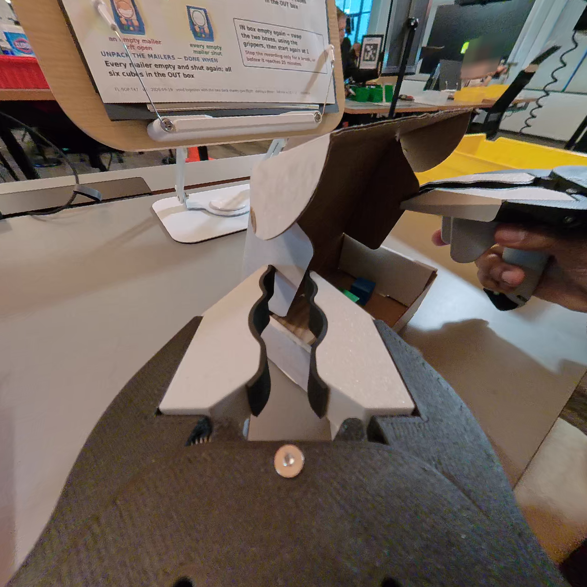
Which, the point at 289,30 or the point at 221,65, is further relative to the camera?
the point at 289,30

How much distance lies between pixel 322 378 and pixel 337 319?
1.12 inches

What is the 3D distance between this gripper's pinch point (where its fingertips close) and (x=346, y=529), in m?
0.124

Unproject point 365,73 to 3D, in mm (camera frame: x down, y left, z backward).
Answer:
(-2454, -801, -2751)

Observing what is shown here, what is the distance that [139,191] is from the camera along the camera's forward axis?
466 millimetres

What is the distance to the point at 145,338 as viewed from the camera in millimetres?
223

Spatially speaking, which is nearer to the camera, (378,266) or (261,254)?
(261,254)

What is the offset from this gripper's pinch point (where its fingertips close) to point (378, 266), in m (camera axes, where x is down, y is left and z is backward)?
(-0.015, -0.093, -0.114)

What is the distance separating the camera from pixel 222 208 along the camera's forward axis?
40.3 centimetres

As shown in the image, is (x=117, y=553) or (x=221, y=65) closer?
(x=117, y=553)

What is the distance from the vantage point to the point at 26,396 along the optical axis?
0.181 metres

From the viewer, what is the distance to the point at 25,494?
14.1cm

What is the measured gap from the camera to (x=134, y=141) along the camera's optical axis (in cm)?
24.2

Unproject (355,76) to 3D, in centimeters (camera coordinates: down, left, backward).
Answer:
(-241.8, -69.4, -274.5)

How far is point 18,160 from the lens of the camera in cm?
137.6

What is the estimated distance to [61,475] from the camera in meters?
0.148

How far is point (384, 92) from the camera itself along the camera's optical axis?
7.629 feet

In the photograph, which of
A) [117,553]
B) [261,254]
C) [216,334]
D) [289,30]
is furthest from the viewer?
[289,30]

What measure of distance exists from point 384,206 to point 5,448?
0.324 m

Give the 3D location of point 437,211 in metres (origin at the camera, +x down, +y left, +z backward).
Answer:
(-0.063, -0.110, -0.187)

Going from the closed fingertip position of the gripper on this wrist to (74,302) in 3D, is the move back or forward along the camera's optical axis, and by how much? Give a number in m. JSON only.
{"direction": "forward", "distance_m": 0.099}

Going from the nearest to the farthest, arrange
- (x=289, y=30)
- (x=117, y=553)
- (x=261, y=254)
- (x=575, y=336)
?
(x=117, y=553) < (x=261, y=254) < (x=575, y=336) < (x=289, y=30)

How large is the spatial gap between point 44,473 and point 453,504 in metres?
0.219

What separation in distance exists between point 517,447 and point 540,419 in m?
0.036

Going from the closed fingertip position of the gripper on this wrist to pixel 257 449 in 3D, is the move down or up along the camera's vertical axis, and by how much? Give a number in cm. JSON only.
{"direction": "down", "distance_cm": 4.7}

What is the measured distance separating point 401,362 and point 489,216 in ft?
0.524

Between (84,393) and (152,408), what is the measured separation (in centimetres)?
17.7
